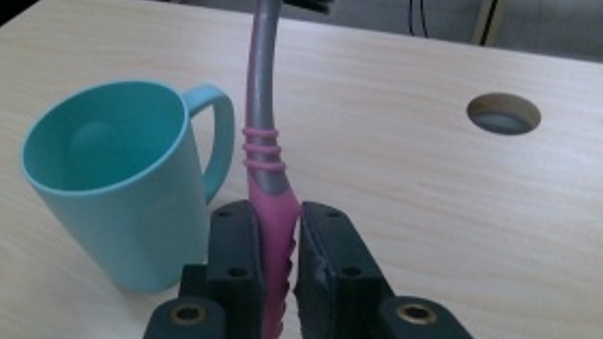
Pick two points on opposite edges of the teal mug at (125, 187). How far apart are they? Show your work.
True span ≈ 11.9 cm
Opposite edges: (119, 285), (132, 79)
Span in pixels = √((132 - 119)² + (285 - 79)²) = 206 px
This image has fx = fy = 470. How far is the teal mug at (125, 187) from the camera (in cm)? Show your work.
Distance from the camera = focal length · true span / span in pixels = 470 · 11.9 / 206 = 27.2 cm
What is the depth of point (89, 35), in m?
0.513
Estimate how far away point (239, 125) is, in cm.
37.8
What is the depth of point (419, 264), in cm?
27.4
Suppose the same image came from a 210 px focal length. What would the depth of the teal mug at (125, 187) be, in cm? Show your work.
Distance from the camera = focal length · true span / span in pixels = 210 · 11.9 / 206 = 12.1 cm
